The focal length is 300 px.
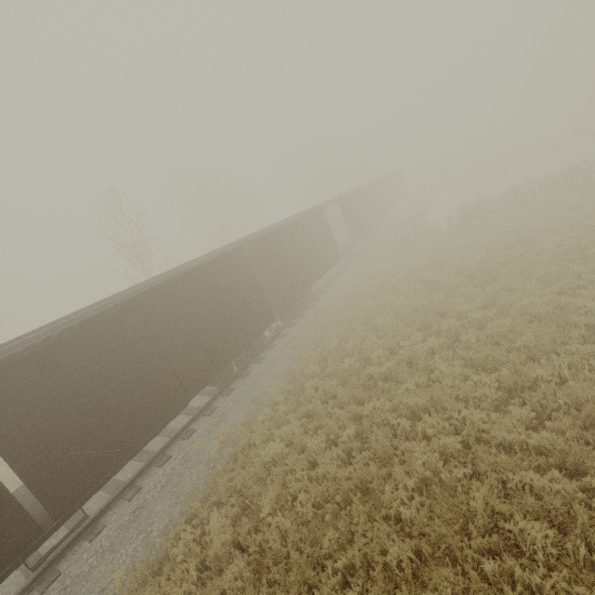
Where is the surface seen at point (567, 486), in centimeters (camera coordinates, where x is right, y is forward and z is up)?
(418, 460, -293)

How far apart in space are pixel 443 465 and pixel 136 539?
7.14m

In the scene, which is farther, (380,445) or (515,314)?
(515,314)

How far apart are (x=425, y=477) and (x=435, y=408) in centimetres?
209

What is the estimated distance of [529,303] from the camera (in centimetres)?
943

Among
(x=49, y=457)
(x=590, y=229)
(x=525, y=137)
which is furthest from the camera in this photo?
(x=525, y=137)

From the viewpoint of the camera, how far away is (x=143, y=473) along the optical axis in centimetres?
870

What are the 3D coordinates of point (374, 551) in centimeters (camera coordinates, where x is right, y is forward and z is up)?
(129, 501, -428)

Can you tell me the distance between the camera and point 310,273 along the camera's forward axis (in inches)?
660

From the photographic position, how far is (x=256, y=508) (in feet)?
22.2

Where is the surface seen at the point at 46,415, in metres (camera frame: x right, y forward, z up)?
(-5.53, 6.54, -2.58)

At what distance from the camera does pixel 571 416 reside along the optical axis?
5457 millimetres

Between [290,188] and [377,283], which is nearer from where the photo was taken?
[377,283]

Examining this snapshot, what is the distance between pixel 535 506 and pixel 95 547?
9.10m

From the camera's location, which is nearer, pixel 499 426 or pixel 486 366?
pixel 499 426

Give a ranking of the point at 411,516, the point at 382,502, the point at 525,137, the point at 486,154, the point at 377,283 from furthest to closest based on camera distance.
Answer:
the point at 525,137 > the point at 486,154 > the point at 377,283 > the point at 382,502 > the point at 411,516

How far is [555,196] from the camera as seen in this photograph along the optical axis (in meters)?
18.0

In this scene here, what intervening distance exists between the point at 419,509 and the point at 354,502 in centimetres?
115

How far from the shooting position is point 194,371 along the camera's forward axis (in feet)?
31.9

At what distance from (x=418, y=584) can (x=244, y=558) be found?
3.34 meters

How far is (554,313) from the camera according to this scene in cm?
845

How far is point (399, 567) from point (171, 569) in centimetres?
458
